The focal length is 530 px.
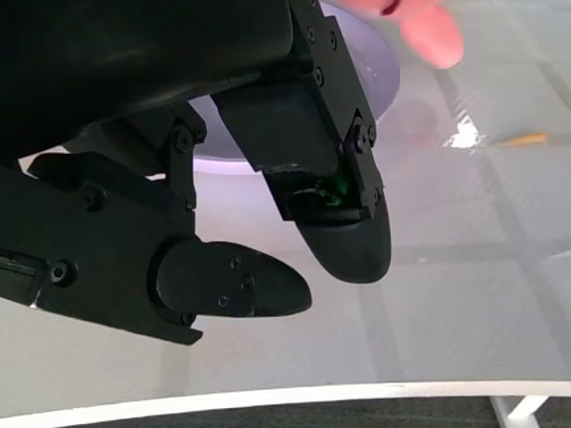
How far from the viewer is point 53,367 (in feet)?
0.715

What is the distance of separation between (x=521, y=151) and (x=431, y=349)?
162mm

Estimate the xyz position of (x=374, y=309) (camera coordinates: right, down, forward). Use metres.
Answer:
(0.041, 0.044, 0.245)

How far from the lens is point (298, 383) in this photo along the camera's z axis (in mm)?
219

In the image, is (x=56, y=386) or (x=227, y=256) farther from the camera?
(x=56, y=386)

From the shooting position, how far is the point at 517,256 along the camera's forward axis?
271 millimetres

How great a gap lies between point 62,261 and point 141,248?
0.055 feet

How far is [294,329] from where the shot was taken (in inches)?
9.27

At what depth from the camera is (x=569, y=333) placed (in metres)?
0.241

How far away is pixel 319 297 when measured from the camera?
0.247m

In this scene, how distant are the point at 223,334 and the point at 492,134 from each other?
0.220m

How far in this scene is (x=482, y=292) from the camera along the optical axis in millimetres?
254

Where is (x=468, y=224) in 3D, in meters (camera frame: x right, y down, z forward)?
(0.100, 0.006, 0.283)

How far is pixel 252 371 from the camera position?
0.221 m

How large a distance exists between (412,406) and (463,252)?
759mm

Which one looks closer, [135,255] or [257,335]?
[135,255]

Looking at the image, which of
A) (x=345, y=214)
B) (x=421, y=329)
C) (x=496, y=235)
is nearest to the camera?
(x=345, y=214)

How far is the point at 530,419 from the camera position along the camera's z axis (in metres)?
0.921

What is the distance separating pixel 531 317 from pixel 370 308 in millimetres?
77

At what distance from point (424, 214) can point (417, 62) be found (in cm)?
15.5

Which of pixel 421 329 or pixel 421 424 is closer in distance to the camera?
pixel 421 329

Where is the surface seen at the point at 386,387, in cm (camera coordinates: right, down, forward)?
(4.2, 7.3, 22.1)

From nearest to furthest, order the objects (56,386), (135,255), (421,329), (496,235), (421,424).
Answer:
(135,255) → (56,386) → (421,329) → (496,235) → (421,424)
